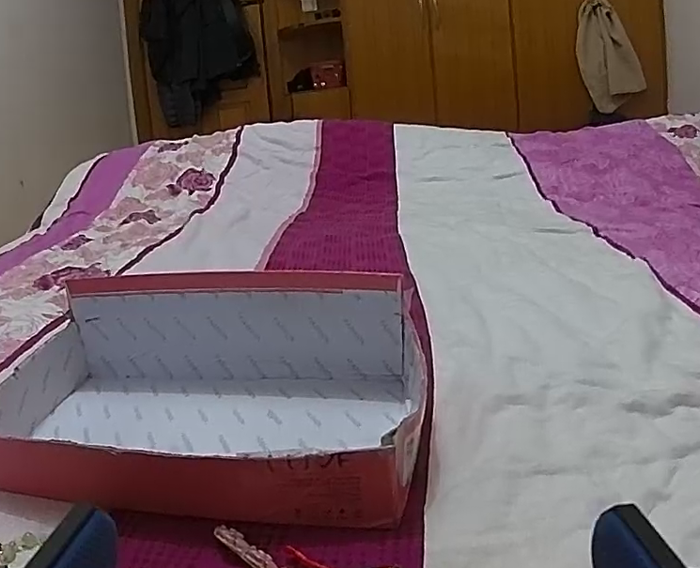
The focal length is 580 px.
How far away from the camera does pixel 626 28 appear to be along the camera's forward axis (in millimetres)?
2376

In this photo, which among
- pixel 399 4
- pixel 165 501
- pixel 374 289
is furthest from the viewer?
pixel 399 4

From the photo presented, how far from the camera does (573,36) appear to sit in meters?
2.424

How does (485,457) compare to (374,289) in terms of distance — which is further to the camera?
(374,289)

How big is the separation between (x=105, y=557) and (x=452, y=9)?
276.4 centimetres

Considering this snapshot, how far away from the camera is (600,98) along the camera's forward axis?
2432 mm

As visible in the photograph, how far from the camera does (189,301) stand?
41.3 centimetres

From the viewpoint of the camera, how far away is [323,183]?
1.204 meters

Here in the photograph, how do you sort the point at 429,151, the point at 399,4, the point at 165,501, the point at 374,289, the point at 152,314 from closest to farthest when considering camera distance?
the point at 165,501 < the point at 374,289 < the point at 152,314 < the point at 429,151 < the point at 399,4

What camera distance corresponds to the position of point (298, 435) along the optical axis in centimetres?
34.9

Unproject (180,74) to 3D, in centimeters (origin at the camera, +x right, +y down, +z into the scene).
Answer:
(-94.7, -120.2, 301.9)

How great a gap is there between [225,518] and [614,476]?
0.211 meters

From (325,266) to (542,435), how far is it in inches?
15.75

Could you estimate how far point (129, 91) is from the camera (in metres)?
3.203

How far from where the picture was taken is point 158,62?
3.058 meters

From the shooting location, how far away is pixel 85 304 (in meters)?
0.422

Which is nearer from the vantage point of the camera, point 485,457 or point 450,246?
point 485,457

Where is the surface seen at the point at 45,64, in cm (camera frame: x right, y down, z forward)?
(-146.0, -110.2, 237.4)

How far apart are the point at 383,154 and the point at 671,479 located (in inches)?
42.92

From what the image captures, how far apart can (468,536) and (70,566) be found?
0.705 feet

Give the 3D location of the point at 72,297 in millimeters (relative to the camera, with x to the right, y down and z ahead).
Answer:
(-219, 6, 420)

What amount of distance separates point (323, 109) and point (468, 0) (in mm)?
908

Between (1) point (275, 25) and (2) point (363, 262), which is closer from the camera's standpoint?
(2) point (363, 262)
